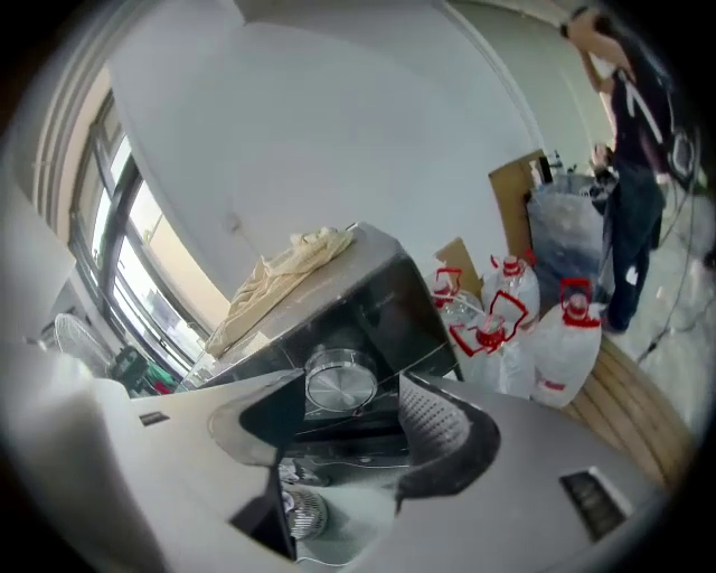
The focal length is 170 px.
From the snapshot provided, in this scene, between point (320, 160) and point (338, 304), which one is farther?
point (320, 160)

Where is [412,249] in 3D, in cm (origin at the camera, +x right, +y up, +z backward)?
(30.0, 20.9, -85.9)

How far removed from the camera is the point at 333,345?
5.36 inches

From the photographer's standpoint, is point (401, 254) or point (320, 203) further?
point (320, 203)

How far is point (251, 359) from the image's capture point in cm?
13.6

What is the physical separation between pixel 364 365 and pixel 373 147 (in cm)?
87.7

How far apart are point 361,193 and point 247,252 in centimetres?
66.1

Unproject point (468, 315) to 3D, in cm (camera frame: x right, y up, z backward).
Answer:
(40.9, -9.7, -54.4)

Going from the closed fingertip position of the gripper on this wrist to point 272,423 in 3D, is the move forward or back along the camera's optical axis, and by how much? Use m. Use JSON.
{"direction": "back", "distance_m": 0.036}

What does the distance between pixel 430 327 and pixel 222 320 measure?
5.930ft

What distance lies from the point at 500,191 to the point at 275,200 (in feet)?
4.040

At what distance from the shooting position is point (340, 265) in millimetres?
193

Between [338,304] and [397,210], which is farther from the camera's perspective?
[397,210]

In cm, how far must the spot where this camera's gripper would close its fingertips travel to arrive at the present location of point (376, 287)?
6.1

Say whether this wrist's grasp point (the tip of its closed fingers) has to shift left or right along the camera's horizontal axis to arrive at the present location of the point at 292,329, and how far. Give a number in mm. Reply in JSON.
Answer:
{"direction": "left", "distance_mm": 44}

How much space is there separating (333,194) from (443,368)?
0.794 m

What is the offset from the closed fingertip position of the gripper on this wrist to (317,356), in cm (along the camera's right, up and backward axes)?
(-2.5, -0.4, -2.7)

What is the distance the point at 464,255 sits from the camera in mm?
837

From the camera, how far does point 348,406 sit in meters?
0.135

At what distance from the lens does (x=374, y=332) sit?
137 mm

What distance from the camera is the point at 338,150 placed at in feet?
2.095

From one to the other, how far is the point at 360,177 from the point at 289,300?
72.5cm

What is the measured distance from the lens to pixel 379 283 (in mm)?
125

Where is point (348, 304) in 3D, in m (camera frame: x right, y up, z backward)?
(-0.005, -0.013, -0.127)

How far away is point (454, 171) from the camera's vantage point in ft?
2.269

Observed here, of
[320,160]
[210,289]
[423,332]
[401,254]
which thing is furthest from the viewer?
[210,289]

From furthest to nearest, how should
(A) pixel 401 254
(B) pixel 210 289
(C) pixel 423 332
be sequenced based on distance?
(B) pixel 210 289 > (C) pixel 423 332 > (A) pixel 401 254
